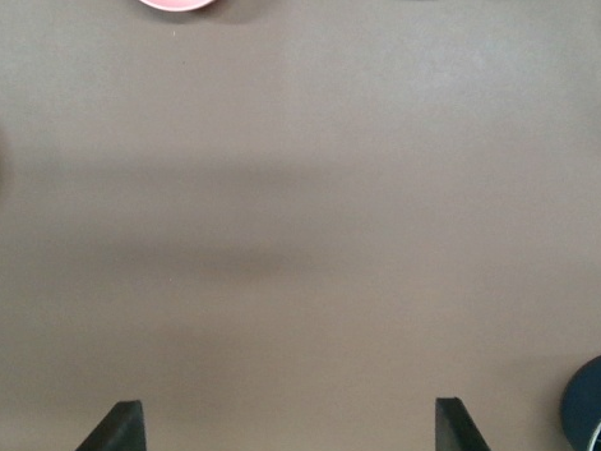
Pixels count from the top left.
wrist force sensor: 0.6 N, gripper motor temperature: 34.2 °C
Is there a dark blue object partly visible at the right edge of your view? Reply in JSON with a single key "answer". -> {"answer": "yes"}
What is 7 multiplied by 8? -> 7 multiplied by 8 is 56.
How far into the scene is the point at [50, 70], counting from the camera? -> The camera sees the point at [50, 70] at a depth of 54.9 centimetres.
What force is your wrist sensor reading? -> My wrist sensor is reading 0.6 N.
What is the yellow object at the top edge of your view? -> It's pink, not yellow; only its rim shows.
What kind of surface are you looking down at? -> It's a plain, smooth, greyish-brown surface, like a tabletop.
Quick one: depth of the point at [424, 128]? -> The point at [424, 128] lies at roughly 52.6 centimetres from the camera.
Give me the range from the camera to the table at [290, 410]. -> The table at [290, 410] has a depth from the camera of 62.1 centimetres.
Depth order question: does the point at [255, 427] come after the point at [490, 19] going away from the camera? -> Yes.
